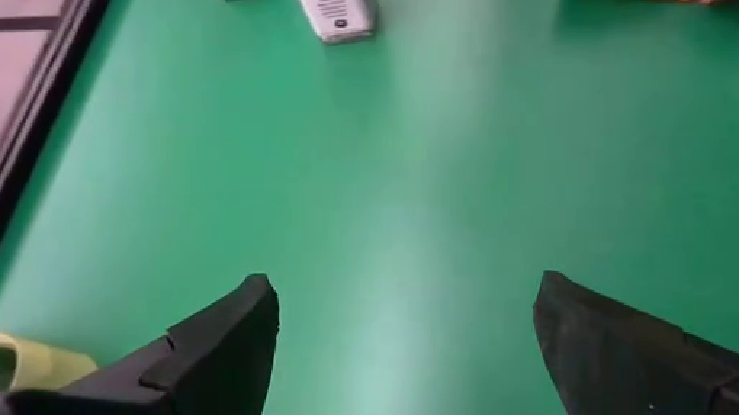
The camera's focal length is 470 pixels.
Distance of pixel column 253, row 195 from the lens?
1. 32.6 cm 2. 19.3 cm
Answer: 1.
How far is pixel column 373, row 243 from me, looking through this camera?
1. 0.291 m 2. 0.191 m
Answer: 1.
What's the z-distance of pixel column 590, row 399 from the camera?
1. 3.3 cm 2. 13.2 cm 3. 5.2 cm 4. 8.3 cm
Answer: 4.
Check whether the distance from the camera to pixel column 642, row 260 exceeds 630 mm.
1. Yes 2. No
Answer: 2.
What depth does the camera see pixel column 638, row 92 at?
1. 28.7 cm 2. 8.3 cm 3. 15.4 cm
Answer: 1.
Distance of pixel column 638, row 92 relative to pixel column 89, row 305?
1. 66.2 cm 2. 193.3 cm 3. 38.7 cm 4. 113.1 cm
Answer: 3.
